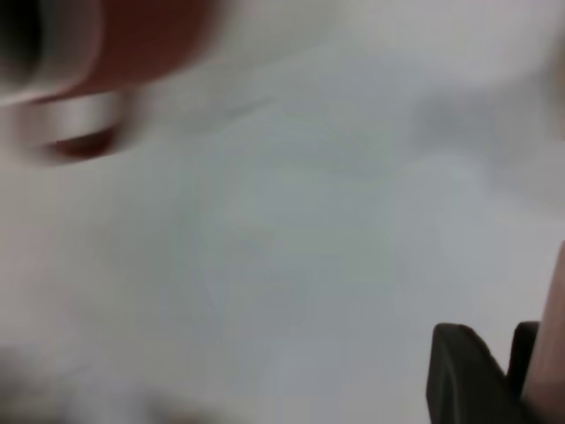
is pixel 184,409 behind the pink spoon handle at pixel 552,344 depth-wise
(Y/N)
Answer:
Y
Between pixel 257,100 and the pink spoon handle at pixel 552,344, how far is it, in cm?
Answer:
around 18.2 cm
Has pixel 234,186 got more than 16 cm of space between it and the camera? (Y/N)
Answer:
Y
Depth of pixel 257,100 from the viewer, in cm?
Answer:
around 25.9 cm
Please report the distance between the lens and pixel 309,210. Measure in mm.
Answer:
around 278 mm
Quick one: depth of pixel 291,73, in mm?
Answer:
around 246 mm
